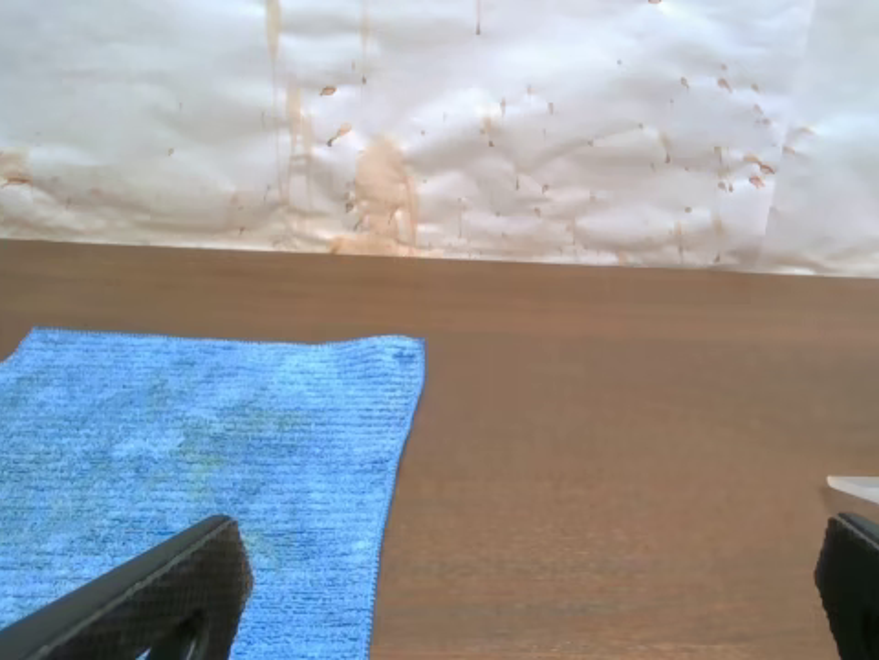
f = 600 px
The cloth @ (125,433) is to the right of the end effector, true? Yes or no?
No
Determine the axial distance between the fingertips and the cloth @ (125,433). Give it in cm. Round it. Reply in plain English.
Only counting the approach direction, the cloth @ (125,433) is forward of the fingertip plane by 21 centimetres.
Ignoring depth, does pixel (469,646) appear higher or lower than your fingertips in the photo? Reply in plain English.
In the photo, pixel (469,646) appears lower than the fingertips.
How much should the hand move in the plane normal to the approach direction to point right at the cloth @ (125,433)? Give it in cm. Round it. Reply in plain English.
Aligning the claw with the cloth @ (125,433) in the gripper's frame takes 25 centimetres left and 14 centimetres down.
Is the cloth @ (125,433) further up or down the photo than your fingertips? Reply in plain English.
In the photo, the cloth @ (125,433) appears further up.
